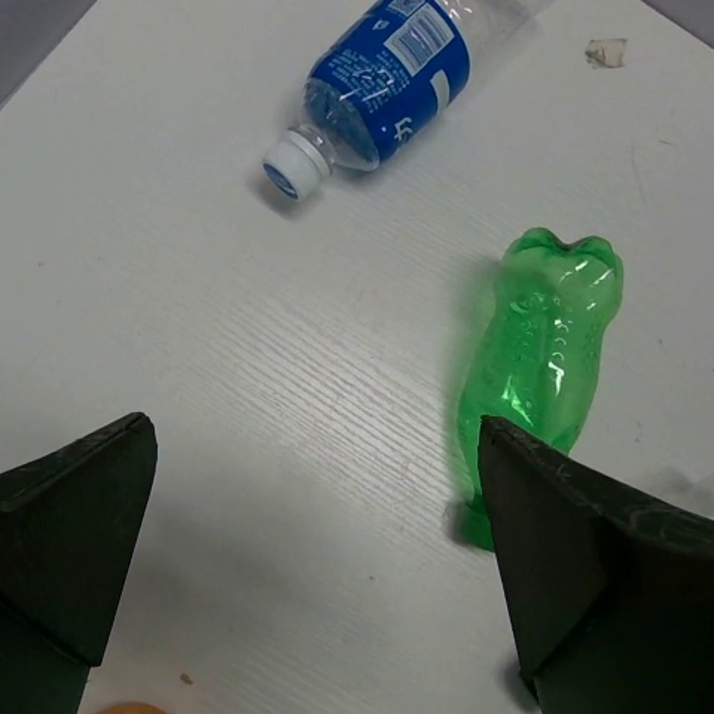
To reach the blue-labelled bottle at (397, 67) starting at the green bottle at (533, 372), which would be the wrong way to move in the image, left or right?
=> Right.
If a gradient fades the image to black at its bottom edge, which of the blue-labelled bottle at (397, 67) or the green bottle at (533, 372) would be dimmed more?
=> The green bottle.
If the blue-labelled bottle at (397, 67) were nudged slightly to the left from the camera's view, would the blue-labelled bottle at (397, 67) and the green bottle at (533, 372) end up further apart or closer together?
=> Further apart.
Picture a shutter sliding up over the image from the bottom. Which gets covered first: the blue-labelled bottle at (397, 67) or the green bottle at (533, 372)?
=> The green bottle.
